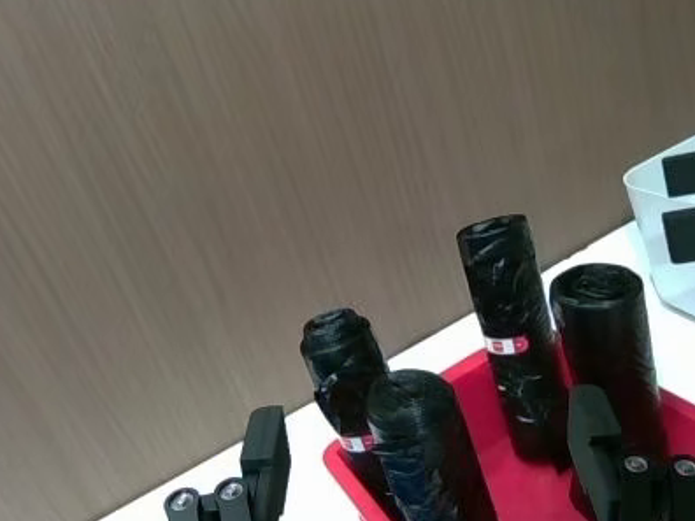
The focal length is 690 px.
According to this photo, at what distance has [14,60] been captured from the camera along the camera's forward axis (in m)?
0.47

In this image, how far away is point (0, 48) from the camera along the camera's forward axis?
1.524 ft

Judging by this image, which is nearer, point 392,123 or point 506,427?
point 506,427

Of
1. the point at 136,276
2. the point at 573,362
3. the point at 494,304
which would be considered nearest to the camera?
the point at 573,362

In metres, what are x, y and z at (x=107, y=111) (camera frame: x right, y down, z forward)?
(-0.170, -0.107, 0.498)

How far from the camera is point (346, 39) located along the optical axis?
548 millimetres

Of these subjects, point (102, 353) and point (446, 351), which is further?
point (446, 351)

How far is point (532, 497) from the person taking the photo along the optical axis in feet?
1.44

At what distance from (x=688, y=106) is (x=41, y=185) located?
626 mm

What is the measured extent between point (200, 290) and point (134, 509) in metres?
0.18

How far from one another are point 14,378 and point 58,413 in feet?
0.14

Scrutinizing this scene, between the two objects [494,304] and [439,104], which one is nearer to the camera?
[494,304]

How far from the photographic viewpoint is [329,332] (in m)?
0.38

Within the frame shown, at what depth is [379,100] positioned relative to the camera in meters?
0.57

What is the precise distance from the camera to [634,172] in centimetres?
54.9

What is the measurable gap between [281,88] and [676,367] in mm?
368

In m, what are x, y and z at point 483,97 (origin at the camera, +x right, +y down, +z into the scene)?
(0.123, -0.147, 0.607)

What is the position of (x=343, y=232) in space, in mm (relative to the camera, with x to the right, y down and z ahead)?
(-3, -25, 588)

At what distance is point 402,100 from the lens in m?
0.58

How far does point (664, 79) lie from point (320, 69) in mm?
378

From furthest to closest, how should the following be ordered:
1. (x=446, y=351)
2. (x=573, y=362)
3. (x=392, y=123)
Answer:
(x=446, y=351) > (x=392, y=123) > (x=573, y=362)

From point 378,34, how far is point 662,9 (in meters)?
0.32

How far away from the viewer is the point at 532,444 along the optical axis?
1.484 feet
